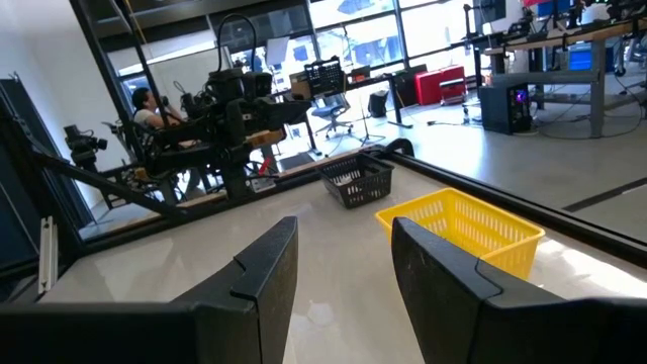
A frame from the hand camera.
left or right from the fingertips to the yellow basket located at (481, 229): right
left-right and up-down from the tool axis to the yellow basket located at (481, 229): right by 17.7 cm / down by 13.2 cm
